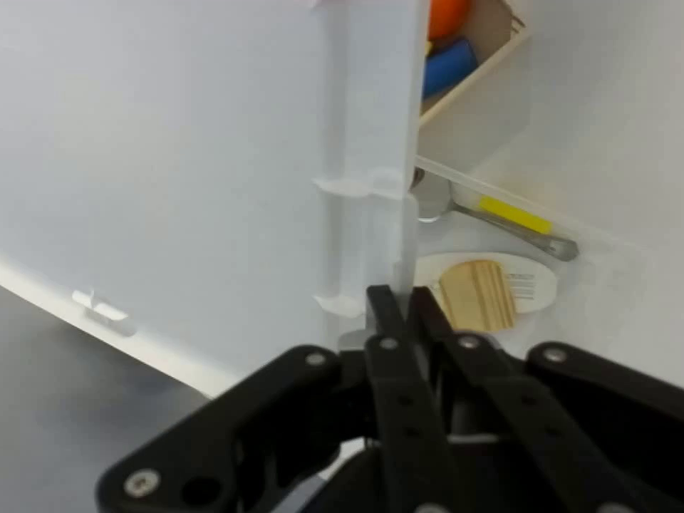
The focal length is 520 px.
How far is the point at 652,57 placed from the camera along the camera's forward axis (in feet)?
1.384

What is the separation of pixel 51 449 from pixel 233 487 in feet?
1.717

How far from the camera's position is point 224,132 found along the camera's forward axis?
199mm

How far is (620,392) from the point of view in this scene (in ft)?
0.361

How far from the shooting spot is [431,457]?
0.274 feet

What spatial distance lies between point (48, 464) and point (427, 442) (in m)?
0.532

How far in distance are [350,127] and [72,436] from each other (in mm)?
505

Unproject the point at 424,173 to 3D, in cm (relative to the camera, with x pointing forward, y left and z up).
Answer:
(49.7, -7.6, 7.8)

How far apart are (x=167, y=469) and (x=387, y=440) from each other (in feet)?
0.122

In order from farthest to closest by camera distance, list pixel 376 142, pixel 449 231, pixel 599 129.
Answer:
1. pixel 449 231
2. pixel 599 129
3. pixel 376 142

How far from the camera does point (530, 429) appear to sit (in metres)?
0.092

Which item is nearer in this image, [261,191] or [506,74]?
[261,191]

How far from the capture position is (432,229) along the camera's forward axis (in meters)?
0.517

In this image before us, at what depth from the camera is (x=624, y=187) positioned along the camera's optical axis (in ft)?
1.504

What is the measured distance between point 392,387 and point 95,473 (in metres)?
0.514

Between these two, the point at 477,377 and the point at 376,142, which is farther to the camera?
the point at 376,142

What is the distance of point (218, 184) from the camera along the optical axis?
0.213 meters

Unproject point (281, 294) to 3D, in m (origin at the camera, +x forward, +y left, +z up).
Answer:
(0.222, 0.026, -0.016)

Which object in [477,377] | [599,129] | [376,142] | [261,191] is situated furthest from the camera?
[599,129]

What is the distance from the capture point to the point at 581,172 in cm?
46.4

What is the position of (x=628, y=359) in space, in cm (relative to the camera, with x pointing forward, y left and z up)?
(50.4, -26.5, -9.6)

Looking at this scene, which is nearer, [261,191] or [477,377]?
[477,377]

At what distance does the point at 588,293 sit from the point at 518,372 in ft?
1.357
